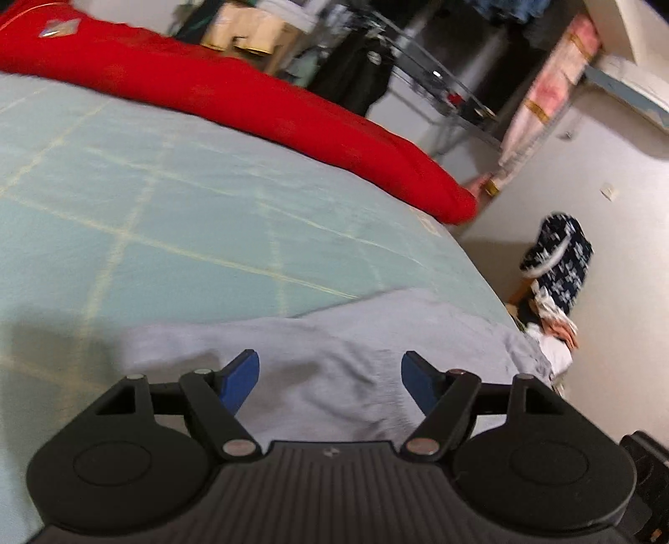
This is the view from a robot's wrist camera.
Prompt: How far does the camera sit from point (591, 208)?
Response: 51.8in.

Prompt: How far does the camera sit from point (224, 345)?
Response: 7.0in.

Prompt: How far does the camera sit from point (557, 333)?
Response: 40.1in.

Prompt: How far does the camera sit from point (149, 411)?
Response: 2.9in.

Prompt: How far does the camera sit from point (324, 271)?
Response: 12.6in.

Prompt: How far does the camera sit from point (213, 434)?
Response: 2.6in.

